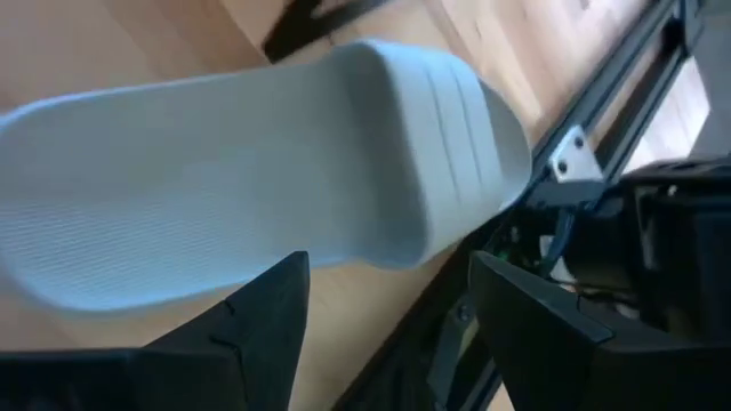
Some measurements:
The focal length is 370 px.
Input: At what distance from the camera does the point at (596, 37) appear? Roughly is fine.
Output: Close to 13 inches.
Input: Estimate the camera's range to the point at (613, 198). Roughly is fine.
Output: It's 8 inches away.
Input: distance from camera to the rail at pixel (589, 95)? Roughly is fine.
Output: The rail at pixel (589, 95) sits about 12 inches away.
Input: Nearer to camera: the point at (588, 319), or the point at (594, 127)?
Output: The point at (588, 319), I think.
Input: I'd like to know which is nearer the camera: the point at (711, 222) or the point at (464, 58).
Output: The point at (711, 222), I think.
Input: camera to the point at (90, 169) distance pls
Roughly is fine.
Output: About 5 inches from the camera.
